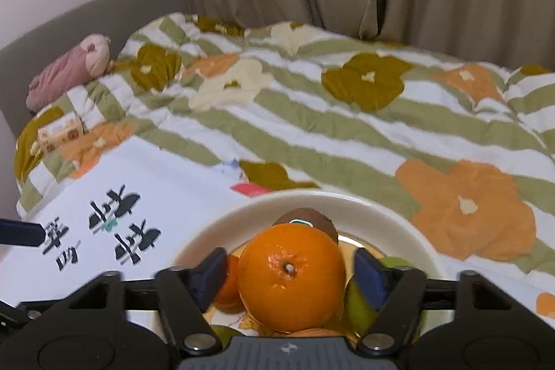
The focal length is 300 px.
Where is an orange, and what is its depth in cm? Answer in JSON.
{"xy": [291, 268], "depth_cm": 12.5}
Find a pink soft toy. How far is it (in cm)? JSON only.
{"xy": [88, 61], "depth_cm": 84.4}
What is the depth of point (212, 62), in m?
1.016
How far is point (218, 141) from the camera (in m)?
0.697
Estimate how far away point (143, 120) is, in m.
0.826
